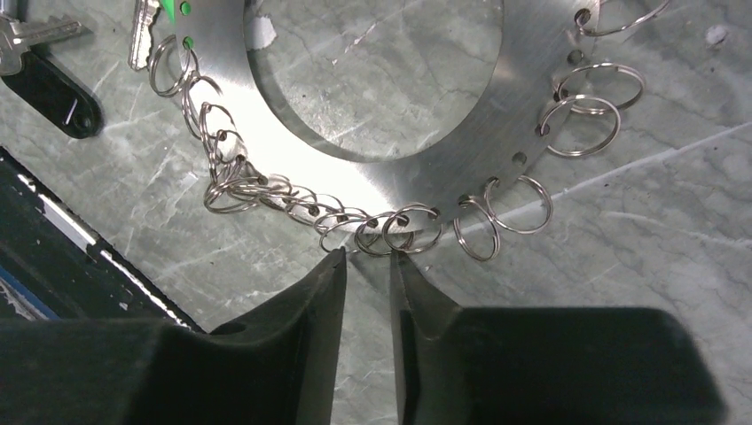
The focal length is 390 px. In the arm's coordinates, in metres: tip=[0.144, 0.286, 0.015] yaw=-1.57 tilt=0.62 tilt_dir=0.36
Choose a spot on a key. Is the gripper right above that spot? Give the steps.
Key: at (139, 42)
Spot straight below the gripper: (372, 253)
Gap right in the image ≈ -0.094 m
Gap up in the image ≈ 0.082 m
Image right, in the arm's axes = (cos(yaw), sin(yaw)) = (cos(-1.57), sin(-1.57)) = (0.001, -1.000)
Image up, in the arm's axes = (-sin(yaw), cos(yaw)) = (1.000, 0.001)
Move = gap right × image right + gap up × image up = -0.094 × (0.001, -1.000) + 0.082 × (1.000, 0.001) = (0.082, 0.094) m
Target = tip + move = (0.144, 0.286) + (0.082, 0.094) = (0.226, 0.380) m
Distance to move = √(0.082² + 0.094²) = 0.125 m
Lined up (within 0.02 m)? 0.125 ≥ 0.02, so no
